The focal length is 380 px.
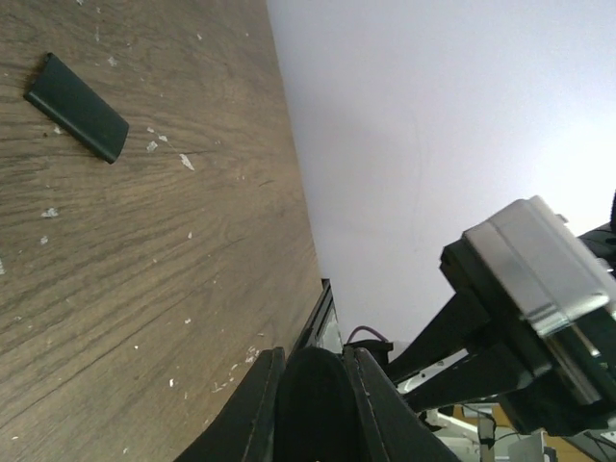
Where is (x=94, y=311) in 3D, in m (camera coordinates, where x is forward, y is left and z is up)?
(0.233, 0.135, -0.048)

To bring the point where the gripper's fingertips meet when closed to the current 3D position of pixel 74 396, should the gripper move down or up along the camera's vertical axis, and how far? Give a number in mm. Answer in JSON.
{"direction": "down", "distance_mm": 57}

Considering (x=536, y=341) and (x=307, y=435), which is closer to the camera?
(x=307, y=435)

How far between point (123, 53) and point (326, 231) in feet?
1.912

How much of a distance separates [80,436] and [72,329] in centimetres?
6.0

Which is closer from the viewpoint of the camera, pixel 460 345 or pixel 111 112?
pixel 460 345

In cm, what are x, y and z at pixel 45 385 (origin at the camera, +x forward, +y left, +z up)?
(19.6, 14.0, -8.0)

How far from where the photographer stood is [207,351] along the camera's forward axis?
347 mm

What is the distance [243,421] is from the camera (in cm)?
6.0

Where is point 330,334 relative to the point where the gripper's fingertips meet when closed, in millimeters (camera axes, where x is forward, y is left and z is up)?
(698, -39, -176)

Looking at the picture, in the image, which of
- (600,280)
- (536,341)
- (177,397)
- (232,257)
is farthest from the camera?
(232,257)

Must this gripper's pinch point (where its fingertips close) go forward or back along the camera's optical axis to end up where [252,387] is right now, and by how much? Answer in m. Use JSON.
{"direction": "back", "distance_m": 0.024}

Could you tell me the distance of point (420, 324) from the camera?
844 mm

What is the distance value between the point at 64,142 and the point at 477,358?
26.1 cm

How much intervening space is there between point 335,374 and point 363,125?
73.8 cm

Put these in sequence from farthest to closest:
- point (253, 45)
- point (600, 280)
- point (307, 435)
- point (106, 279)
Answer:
point (253, 45) → point (106, 279) → point (600, 280) → point (307, 435)

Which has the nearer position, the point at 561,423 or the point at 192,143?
the point at 561,423

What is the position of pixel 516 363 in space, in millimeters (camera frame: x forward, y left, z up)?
(163, -89, -56)

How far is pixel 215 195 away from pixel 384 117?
1.531 feet

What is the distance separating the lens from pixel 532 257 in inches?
4.90

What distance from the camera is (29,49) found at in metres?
0.216

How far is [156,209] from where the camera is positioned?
1.007ft

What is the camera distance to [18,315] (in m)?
0.188

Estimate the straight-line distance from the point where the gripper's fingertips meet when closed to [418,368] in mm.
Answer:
106

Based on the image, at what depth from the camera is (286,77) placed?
0.766 meters

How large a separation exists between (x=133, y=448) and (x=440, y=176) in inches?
27.03

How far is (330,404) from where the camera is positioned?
66 mm
